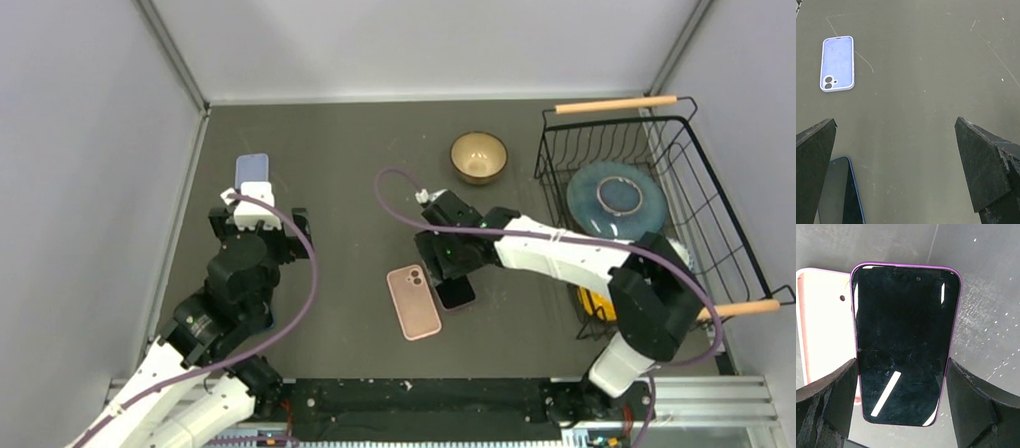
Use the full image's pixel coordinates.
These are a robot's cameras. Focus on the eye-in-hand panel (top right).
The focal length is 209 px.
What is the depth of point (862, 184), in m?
0.368
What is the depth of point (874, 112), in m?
0.431
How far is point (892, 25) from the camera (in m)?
0.544
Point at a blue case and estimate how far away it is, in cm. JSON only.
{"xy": [838, 63], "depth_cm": 49.4}
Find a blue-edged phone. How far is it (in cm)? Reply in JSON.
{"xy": [840, 192], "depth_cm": 35.6}
